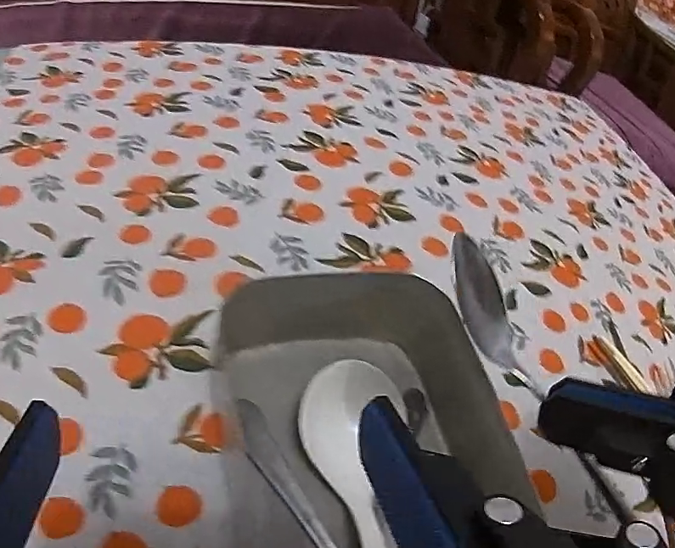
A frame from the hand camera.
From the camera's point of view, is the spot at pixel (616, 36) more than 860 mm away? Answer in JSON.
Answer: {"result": true}
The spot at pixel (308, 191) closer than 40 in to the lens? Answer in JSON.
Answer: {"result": true}
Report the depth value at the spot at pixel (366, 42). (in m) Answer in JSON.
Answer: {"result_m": 1.010}
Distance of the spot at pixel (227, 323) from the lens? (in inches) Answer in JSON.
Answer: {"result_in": 9.7}
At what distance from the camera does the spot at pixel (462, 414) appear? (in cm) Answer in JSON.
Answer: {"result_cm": 25.9}
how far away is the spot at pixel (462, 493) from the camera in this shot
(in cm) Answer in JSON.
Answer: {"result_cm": 8.9}
